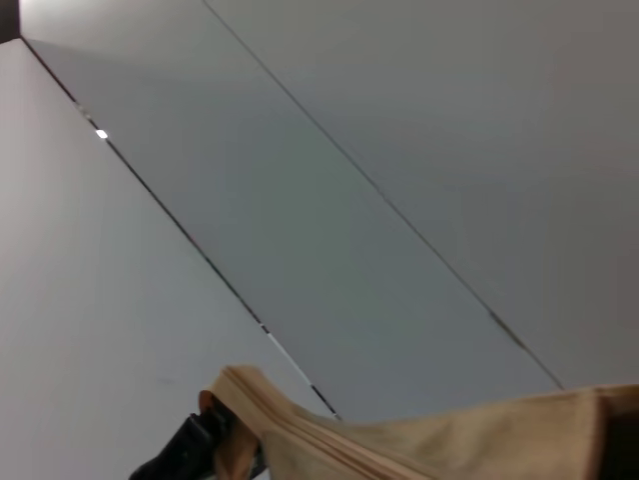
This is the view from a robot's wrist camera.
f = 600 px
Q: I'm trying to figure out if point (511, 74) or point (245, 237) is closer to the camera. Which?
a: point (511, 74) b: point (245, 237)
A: a
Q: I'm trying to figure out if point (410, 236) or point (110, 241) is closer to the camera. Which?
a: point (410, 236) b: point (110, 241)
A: a
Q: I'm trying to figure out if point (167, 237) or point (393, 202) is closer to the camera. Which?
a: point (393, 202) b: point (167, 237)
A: a
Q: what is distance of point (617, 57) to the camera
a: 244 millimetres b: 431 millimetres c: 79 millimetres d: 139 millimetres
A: b
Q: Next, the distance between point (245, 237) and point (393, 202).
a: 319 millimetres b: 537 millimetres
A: a
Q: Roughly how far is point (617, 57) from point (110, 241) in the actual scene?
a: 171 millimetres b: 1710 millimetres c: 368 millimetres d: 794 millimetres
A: d
